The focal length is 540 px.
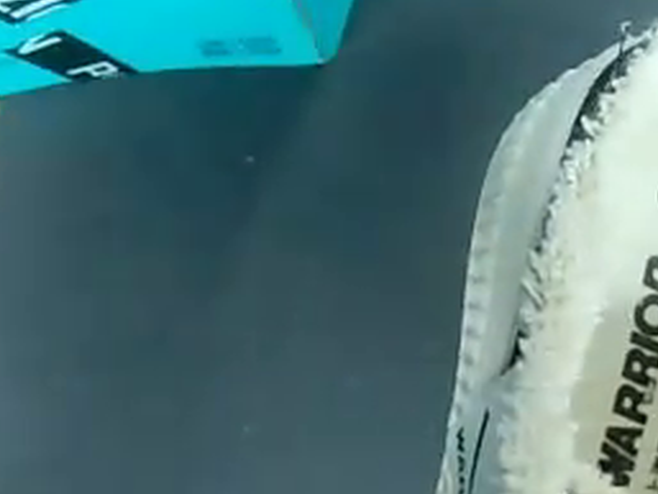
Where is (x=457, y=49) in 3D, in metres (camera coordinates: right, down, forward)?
(0.064, -0.114, 0.288)

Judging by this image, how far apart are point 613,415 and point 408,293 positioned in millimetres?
177

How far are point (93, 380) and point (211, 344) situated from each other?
85 mm

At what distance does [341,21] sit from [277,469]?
0.249 metres

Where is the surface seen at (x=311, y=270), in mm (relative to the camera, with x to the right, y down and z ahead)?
(-9, 12, 285)

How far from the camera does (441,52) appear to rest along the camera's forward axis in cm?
29.0

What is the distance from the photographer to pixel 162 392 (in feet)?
0.961

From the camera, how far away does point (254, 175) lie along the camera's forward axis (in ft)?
0.977

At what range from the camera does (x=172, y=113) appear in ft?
1.026

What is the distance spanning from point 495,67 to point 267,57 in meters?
0.124

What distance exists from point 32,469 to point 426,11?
372 mm

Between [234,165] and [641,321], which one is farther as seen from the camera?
[234,165]

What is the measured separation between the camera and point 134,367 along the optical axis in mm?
298

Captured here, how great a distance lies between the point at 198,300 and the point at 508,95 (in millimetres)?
200

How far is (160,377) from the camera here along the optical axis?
294 mm

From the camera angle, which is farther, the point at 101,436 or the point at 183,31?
the point at 101,436

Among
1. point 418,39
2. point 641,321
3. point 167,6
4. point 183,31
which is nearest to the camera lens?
point 641,321

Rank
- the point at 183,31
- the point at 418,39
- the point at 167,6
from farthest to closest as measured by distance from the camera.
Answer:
1. the point at 418,39
2. the point at 183,31
3. the point at 167,6

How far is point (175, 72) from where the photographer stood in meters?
0.316

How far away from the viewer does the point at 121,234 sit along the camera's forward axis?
30.9 centimetres

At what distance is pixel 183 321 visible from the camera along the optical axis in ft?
0.968

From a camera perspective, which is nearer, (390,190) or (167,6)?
(167,6)

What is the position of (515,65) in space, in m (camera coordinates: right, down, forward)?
(0.096, -0.107, 0.282)
